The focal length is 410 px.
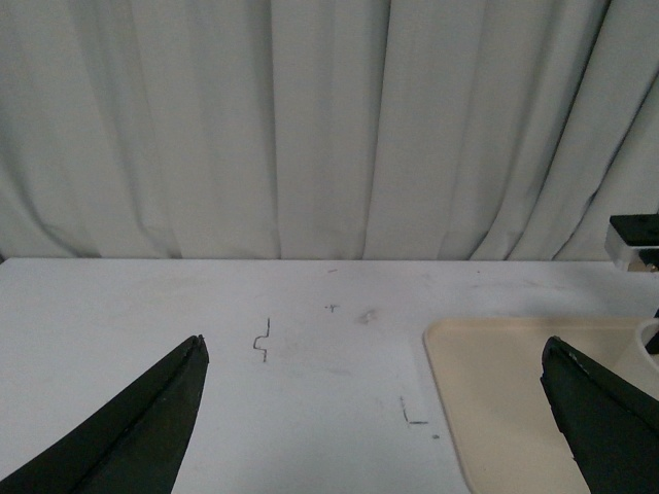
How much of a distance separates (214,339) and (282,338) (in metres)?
0.08

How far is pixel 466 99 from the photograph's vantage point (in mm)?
456

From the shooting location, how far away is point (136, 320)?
48.9cm

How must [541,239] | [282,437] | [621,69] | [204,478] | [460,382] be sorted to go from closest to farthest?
[204,478] → [282,437] → [460,382] → [621,69] → [541,239]

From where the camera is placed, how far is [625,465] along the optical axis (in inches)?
2.98

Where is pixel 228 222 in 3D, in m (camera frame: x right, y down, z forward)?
(-0.138, -0.041, 0.561)

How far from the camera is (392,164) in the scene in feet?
1.64

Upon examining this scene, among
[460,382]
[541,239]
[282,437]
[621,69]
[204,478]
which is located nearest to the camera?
[204,478]

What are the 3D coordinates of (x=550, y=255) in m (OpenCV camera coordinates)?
(0.335, 0.004, 0.618)

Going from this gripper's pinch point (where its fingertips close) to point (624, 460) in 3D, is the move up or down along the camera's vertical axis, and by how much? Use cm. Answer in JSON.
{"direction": "down", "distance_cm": 1.7}

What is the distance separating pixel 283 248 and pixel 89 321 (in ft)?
0.85

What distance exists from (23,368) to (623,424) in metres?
0.52

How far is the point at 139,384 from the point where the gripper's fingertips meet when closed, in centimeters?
5.1

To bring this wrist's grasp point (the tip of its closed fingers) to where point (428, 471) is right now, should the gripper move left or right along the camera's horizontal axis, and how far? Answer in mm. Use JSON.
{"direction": "right", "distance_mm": 72}

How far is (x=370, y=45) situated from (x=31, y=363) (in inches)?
19.17

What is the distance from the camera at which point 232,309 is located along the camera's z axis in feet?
1.68

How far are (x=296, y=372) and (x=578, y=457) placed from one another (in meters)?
0.35

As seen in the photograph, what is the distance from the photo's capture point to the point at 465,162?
0.51m

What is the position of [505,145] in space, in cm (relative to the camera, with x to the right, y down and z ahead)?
(21.6, -13.2, 50.3)

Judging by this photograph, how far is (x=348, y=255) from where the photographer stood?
0.61 meters

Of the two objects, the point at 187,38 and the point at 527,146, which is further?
the point at 527,146

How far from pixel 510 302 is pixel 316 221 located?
27.6cm

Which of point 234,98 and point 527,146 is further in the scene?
point 527,146

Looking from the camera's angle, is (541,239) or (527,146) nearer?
(527,146)

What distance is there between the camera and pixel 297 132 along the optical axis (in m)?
0.47

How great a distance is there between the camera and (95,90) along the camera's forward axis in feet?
1.46

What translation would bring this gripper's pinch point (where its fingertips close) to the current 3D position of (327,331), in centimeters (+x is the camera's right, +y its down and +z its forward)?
(-1.0, 7.0, 37.6)
